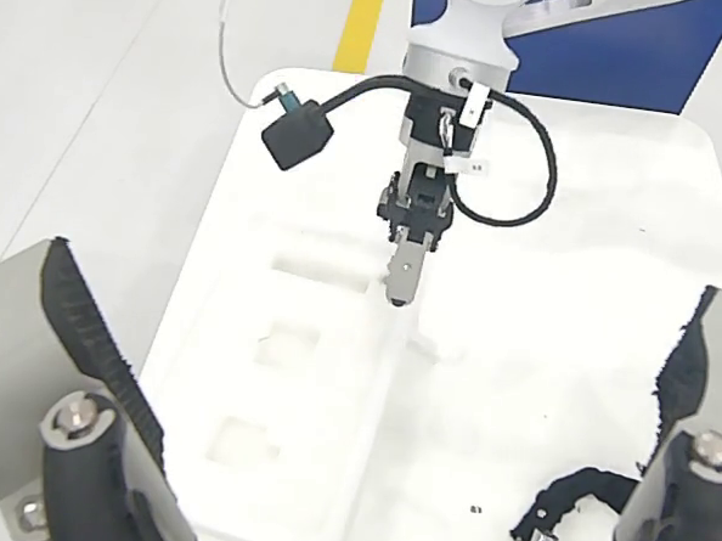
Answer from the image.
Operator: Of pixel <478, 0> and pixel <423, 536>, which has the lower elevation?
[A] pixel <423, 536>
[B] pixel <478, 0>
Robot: A
